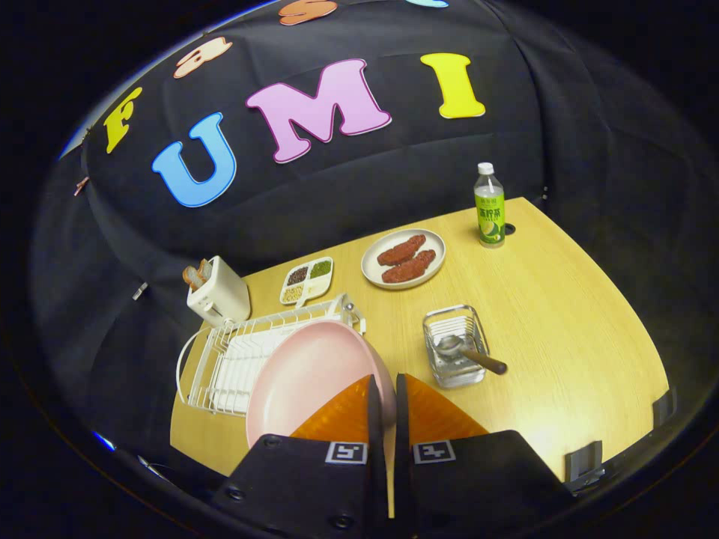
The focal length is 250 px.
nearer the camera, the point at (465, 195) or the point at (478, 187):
point at (478, 187)
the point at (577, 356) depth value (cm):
22.9
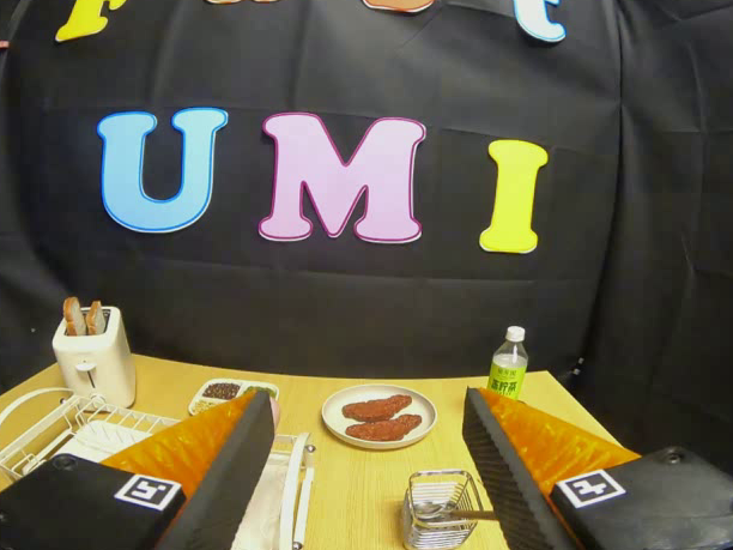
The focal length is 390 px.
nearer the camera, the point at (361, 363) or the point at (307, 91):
point at (307, 91)
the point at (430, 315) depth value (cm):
87.9
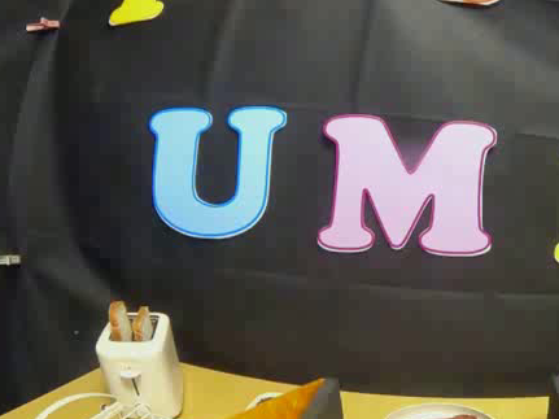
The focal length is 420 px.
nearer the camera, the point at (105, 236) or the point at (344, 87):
point at (344, 87)
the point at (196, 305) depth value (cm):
90.8
